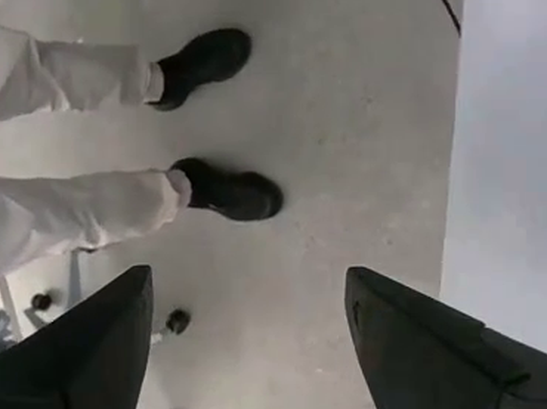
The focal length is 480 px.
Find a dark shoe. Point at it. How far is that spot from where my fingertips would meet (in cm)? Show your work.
Where the fingertips would meet: at (263, 293), depth ≈ 10.9 cm
Dark shoe: at (213, 55), depth ≈ 107.9 cm
Ahead = object depth − fingertip depth = 107.9 − 10.9 = 97.0 cm
Right of the fingertips ≈ -1.8 cm
Down from the fingertips ≈ -37.0 cm
Total distance = √(ahead² + right² + down²) = √(97.0² + (-1.8)² + (-37.0)²) = 103.8 cm
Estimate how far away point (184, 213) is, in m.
1.28
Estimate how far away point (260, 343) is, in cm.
121.5
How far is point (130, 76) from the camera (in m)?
1.04
